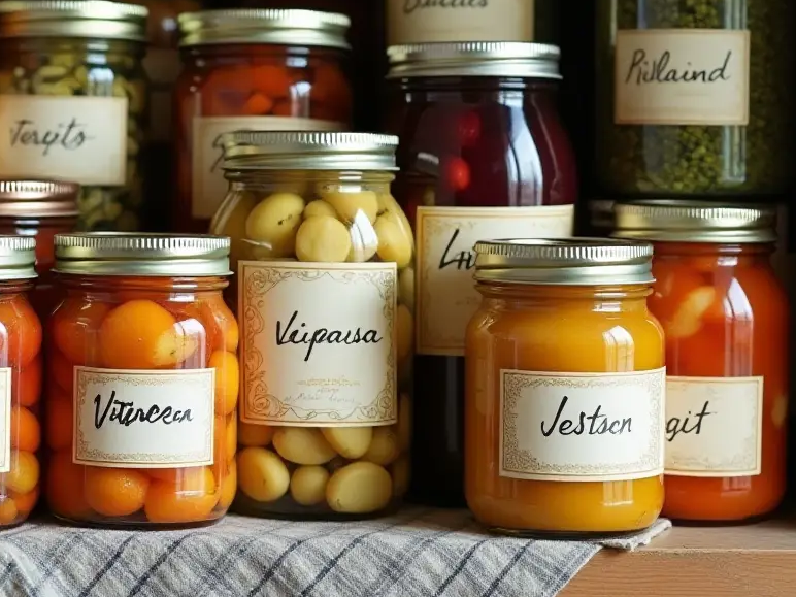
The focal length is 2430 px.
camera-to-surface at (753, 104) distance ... 1068 millimetres
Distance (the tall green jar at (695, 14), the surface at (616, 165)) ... 76 millimetres
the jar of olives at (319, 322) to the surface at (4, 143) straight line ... 188 millimetres
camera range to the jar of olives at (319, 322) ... 998 millimetres
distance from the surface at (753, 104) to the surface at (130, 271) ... 291 millimetres
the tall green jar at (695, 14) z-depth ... 1067 millimetres
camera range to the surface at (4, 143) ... 1098 millimetres
